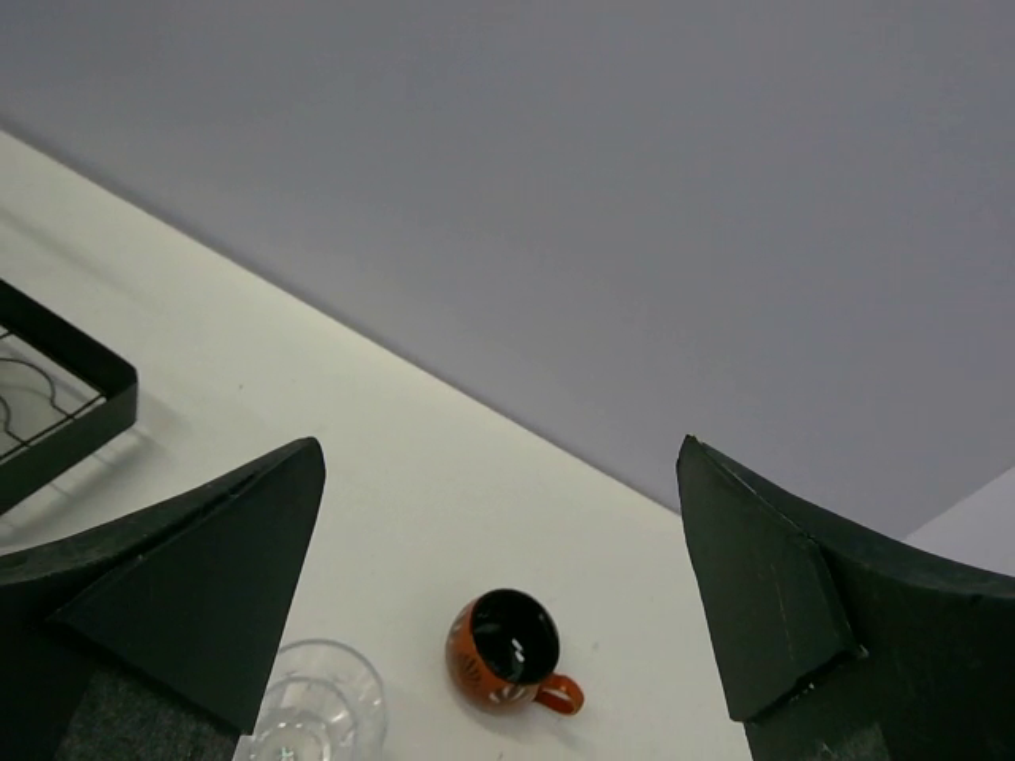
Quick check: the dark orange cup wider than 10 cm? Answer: no
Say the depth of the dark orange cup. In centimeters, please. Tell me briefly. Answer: Somewhere near 48.9 cm.
